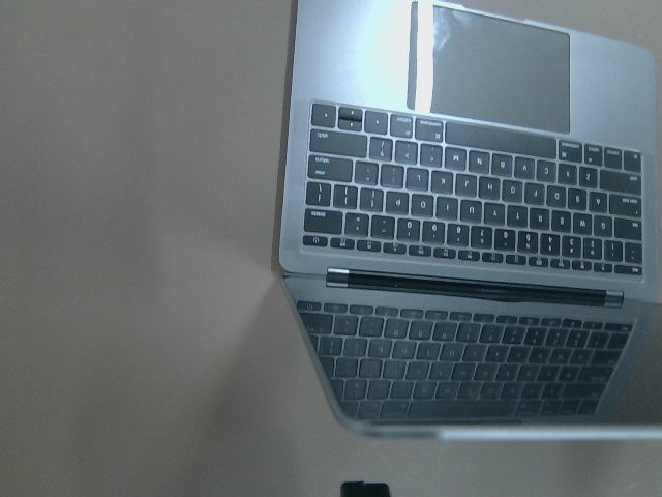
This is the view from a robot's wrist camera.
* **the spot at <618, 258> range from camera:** 38.0 cm
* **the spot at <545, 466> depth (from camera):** 35.9 cm
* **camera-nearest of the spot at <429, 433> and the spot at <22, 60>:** The spot at <429, 433>
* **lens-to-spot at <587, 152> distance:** 38.4 cm
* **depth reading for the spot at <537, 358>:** 19.3 cm
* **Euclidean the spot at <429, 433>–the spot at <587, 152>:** 34.0 cm
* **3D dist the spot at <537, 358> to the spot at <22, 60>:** 34.7 cm
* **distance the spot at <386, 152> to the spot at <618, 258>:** 20.5 cm
